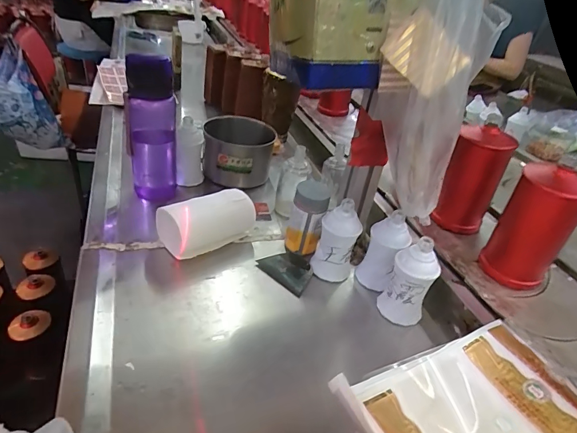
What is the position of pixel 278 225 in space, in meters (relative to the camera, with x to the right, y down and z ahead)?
(-0.018, 0.016, 0.684)

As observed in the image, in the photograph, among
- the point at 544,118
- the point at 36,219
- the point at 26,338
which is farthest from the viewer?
the point at 36,219

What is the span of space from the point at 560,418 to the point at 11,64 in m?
1.445

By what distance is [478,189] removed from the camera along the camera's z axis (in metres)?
0.629

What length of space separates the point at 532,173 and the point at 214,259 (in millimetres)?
452

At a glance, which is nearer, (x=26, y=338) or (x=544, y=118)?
(x=26, y=338)

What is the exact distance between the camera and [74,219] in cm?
131.4

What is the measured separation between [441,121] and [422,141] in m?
0.029

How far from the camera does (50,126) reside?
1200mm

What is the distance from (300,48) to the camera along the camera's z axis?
41.3 cm

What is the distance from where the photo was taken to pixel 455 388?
37.0cm

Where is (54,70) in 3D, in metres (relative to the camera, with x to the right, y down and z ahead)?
(-0.849, -0.531, 1.403)

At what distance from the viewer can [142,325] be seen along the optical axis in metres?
0.441

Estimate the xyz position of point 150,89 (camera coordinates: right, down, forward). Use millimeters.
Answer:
(-199, -183, 555)

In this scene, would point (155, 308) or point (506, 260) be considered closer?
point (155, 308)

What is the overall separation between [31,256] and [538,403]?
3.819 ft

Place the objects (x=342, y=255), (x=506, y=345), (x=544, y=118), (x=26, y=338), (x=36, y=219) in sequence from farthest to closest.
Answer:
(x=36, y=219), (x=544, y=118), (x=26, y=338), (x=342, y=255), (x=506, y=345)

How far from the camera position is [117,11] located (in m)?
1.844

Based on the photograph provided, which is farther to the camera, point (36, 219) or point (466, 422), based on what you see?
point (36, 219)

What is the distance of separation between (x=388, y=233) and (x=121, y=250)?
369 millimetres

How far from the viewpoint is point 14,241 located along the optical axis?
4.500 feet

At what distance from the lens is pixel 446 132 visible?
406mm

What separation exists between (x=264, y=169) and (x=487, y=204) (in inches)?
15.92
